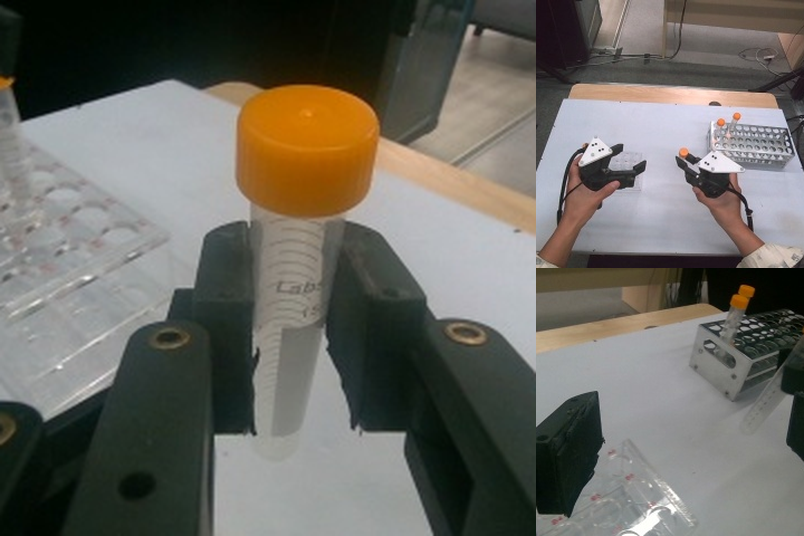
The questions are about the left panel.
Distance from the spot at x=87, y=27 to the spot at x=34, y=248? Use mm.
914
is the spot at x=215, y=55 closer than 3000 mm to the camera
yes
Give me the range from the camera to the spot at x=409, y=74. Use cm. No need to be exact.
159
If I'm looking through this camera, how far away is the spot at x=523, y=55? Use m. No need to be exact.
3.33
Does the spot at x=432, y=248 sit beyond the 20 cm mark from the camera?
yes
